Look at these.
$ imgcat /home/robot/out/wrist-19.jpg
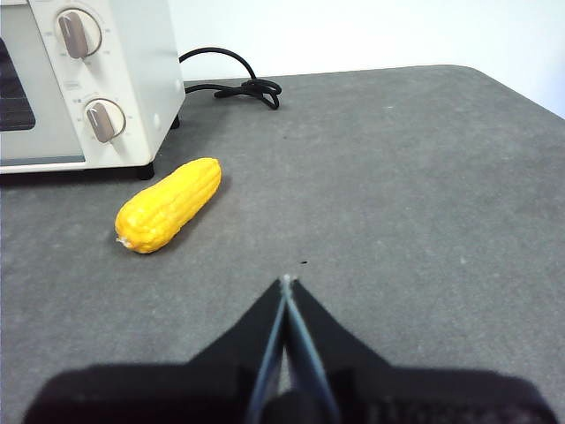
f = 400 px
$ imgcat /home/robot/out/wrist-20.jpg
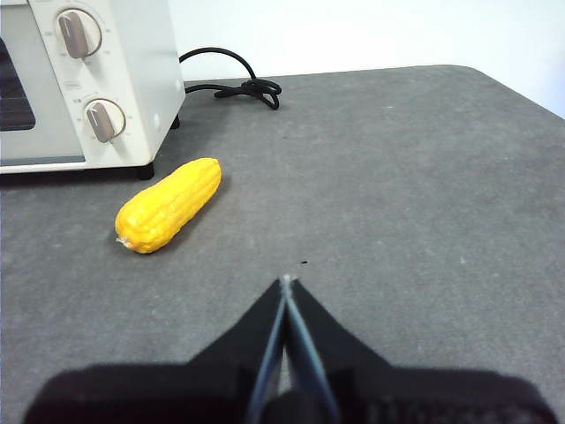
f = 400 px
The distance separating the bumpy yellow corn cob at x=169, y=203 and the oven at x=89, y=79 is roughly 13 cm.
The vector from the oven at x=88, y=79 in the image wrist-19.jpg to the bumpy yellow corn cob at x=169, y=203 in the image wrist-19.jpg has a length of 13 cm.
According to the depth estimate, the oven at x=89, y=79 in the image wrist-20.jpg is 35 cm from the camera.
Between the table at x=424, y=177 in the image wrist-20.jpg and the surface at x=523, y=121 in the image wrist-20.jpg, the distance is 22 cm.
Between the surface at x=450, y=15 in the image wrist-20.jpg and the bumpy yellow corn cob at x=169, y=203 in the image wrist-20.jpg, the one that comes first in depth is the bumpy yellow corn cob at x=169, y=203 in the image wrist-20.jpg.
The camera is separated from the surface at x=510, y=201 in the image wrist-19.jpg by 37 cm.
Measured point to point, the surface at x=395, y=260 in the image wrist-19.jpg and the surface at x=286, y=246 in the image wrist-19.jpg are 9 cm apart.
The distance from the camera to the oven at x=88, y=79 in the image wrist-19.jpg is 35 cm.
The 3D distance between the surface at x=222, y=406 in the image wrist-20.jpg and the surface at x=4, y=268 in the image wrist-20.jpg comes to 35 cm.
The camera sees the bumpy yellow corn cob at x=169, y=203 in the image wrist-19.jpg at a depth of 33 cm.
